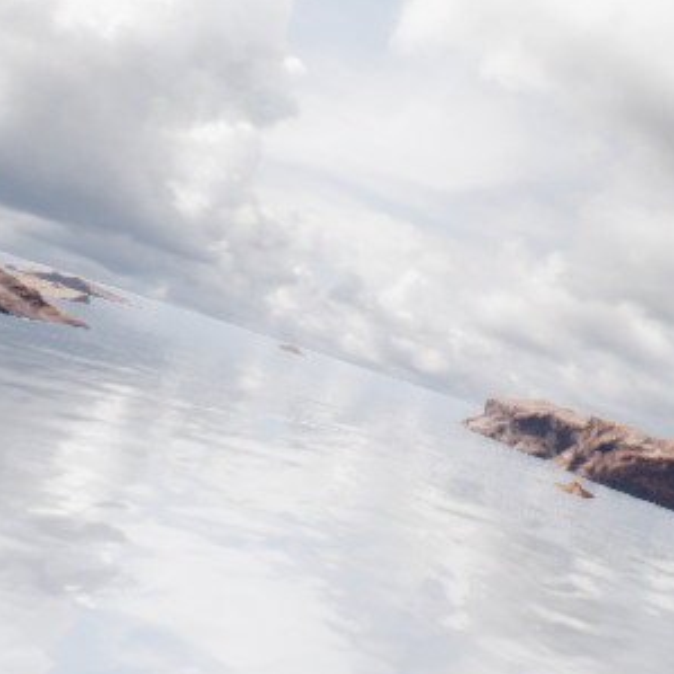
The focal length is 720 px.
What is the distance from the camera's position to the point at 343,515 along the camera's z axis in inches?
2524

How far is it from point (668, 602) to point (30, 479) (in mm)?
56755

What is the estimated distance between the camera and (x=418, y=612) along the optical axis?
4558 cm

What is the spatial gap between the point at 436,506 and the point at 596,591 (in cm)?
2077

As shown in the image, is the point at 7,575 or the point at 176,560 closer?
the point at 7,575

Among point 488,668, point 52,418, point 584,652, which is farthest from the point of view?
point 52,418

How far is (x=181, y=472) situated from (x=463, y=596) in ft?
79.5

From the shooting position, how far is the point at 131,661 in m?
30.3

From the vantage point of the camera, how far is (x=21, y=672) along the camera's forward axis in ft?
90.3

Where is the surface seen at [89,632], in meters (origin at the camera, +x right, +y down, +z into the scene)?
(-9.49, 11.35, 31.60)

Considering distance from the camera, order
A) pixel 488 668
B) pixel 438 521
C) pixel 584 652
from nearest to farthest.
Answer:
1. pixel 488 668
2. pixel 584 652
3. pixel 438 521

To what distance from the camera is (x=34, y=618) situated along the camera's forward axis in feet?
103

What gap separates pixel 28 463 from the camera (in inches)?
2024

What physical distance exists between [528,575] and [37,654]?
44332 mm

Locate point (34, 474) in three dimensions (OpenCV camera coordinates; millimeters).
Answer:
(-18644, 8231, 49476)

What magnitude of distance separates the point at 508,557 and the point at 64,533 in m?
40.8

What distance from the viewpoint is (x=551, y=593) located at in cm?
5926

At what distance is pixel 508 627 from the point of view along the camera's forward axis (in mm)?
47683

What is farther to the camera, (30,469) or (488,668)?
(30,469)

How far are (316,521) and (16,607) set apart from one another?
29.6 metres

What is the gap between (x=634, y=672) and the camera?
153ft

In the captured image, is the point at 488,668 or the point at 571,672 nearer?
the point at 488,668

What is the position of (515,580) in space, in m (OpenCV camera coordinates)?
(14.74, 19.20, 60.06)
